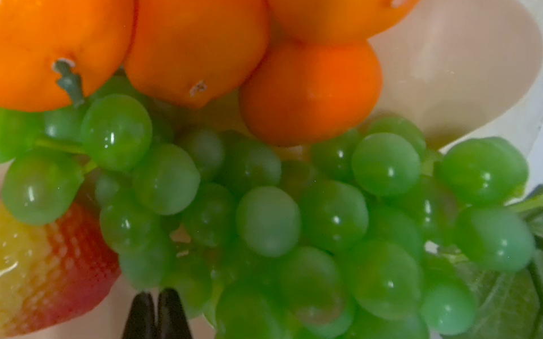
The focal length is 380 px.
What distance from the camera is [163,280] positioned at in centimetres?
12.5

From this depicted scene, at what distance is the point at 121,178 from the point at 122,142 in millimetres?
17

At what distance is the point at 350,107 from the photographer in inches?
4.78

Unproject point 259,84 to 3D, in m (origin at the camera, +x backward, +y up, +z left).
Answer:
(-0.113, 0.023, 0.004)

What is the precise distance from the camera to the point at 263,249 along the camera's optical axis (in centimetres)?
11.5

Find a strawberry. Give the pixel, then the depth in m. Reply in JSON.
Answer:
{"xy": [26, 278], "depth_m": 0.092}

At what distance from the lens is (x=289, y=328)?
0.421 feet

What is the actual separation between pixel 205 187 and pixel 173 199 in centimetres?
1.9

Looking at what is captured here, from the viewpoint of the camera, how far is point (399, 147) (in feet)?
0.44

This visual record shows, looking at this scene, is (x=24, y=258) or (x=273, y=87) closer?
(x=24, y=258)

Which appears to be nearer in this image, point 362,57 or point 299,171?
point 362,57

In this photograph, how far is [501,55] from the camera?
144mm

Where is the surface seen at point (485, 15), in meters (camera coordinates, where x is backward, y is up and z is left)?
(-0.134, 0.045, -0.062)

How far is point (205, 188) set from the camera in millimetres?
120

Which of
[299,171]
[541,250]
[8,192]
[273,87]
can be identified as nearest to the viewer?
[8,192]

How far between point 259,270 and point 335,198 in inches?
1.14

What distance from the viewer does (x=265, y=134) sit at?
124mm
